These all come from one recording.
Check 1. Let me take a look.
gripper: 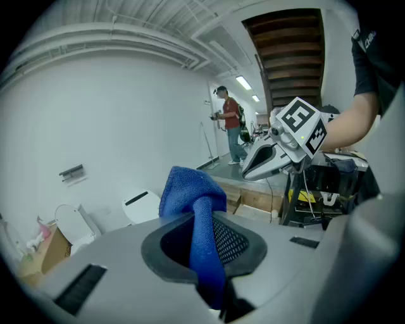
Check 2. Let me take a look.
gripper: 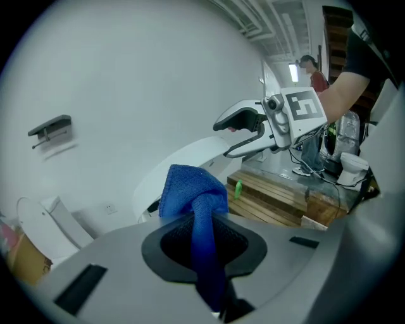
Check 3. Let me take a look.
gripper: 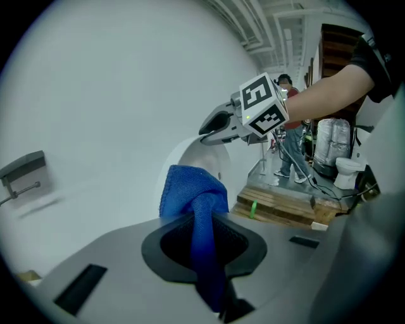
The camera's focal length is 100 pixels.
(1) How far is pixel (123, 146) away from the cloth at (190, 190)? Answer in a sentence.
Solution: It comes to 34.6 cm.
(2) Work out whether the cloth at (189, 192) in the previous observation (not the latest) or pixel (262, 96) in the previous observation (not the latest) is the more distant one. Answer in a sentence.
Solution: Pixel (262, 96) in the previous observation (not the latest) is the more distant one.
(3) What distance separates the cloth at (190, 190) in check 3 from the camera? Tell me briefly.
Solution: Looks like 10.1 cm.
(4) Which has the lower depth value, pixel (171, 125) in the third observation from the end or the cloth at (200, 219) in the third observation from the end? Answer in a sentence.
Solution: The cloth at (200, 219) in the third observation from the end is closer.
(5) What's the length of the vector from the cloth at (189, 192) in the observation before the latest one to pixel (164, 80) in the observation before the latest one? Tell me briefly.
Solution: Just about 78.3 cm.
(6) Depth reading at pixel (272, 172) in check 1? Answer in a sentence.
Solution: That's 16.4 cm.
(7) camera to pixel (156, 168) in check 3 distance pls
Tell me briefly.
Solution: Estimated at 39.7 cm.
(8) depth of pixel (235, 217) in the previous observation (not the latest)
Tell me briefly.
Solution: Roughly 8.3 cm.
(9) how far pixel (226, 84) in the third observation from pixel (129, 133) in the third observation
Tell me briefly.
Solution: About 84.5 cm.
